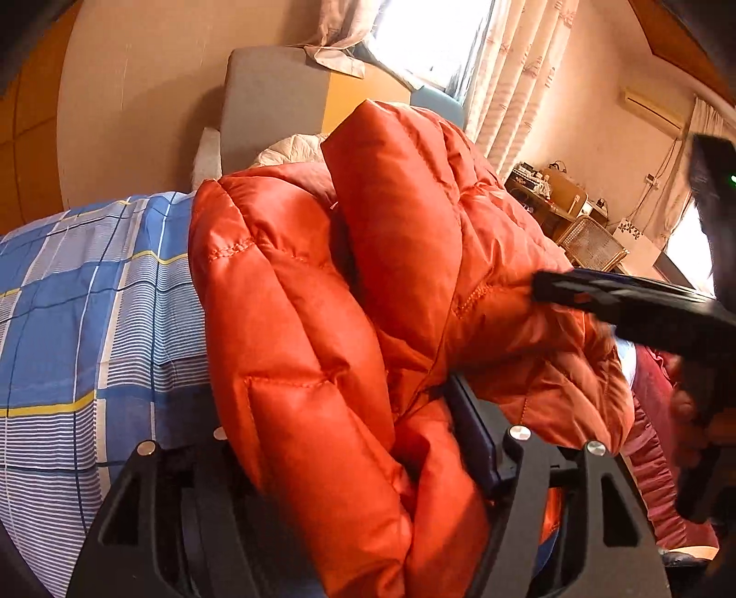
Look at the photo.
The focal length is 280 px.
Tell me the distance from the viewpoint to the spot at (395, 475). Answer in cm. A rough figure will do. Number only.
7
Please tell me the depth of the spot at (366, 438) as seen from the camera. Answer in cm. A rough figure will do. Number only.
7
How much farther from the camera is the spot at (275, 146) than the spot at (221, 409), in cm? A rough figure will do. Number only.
64
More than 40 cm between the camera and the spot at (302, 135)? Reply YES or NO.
YES.
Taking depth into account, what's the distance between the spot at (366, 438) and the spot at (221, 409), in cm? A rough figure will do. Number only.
4
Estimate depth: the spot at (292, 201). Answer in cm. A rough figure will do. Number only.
10
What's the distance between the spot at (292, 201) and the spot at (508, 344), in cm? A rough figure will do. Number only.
10
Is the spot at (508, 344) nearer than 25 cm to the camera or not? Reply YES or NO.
YES.
